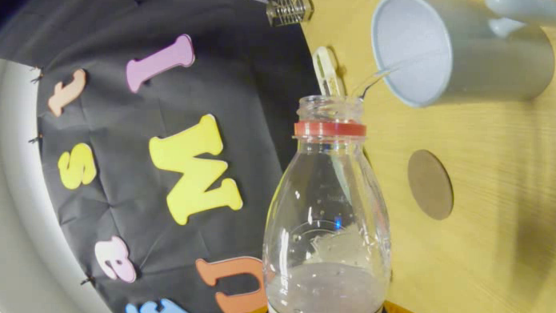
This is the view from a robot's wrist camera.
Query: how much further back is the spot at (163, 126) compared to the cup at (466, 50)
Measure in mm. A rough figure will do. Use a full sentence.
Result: The camera's distance to the spot at (163, 126) is greater than its distance to the cup at (466, 50) by 781 mm.
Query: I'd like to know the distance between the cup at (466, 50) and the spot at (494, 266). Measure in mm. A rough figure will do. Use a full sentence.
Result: The 3D distance between the cup at (466, 50) and the spot at (494, 266) comes to 249 mm.
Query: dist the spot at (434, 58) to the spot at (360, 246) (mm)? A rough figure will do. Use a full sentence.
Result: The vector from the spot at (434, 58) to the spot at (360, 246) has a length of 109 mm.
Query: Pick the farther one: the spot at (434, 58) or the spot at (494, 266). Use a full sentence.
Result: Of the pair the spot at (434, 58) and the spot at (494, 266), the one farther out is the spot at (494, 266).
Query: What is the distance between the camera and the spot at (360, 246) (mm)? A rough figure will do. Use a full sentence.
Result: The distance from the camera to the spot at (360, 246) is 90 mm.
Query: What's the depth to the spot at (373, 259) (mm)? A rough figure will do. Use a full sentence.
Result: The camera sees the spot at (373, 259) at a depth of 91 mm.
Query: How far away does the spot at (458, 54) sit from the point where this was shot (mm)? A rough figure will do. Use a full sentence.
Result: The depth of the spot at (458, 54) is 93 mm.
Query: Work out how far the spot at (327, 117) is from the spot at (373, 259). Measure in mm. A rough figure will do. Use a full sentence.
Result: A straight line from the spot at (327, 117) to the spot at (373, 259) would be 68 mm long.
